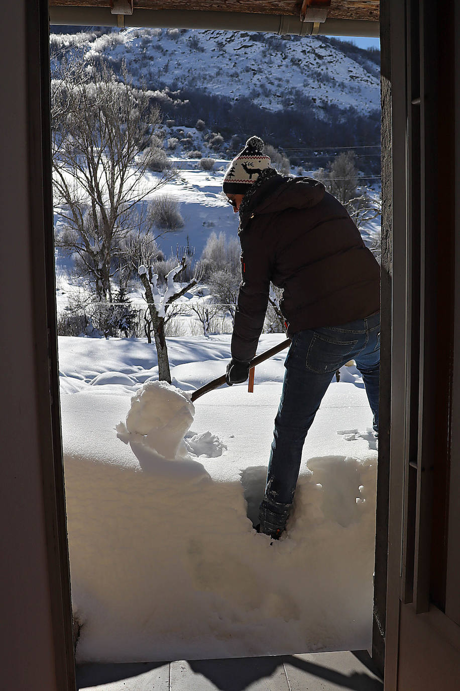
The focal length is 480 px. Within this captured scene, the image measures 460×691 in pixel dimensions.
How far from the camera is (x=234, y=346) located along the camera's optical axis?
2.27 metres

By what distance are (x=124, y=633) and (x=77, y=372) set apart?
5.87m

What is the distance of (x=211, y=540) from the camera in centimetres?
196

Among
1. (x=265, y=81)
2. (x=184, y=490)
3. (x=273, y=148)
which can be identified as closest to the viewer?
(x=184, y=490)

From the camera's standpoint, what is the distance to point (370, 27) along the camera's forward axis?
2.47m

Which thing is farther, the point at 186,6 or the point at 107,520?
the point at 186,6

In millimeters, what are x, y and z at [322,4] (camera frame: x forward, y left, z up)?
(2320, -452, 1660)

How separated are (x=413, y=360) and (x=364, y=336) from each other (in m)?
1.00

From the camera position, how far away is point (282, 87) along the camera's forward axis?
1526 inches

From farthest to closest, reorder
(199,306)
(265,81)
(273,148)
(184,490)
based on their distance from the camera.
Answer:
(265,81)
(273,148)
(199,306)
(184,490)

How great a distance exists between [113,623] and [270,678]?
0.60 m

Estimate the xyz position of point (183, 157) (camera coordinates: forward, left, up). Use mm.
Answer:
(29984, 2928, 11856)

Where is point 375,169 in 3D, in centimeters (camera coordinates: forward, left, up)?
(2966, -910, 1097)

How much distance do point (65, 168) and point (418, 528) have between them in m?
13.3

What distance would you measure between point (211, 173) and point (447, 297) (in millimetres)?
29894

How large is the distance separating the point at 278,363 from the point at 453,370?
721cm

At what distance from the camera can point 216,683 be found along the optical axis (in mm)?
1445

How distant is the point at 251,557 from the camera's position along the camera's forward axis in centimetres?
196

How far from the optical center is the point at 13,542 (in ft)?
2.80

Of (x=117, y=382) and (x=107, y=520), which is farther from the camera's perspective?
(x=117, y=382)

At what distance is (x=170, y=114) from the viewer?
33.4m

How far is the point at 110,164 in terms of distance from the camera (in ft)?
42.2

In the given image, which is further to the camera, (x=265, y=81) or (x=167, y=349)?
(x=265, y=81)
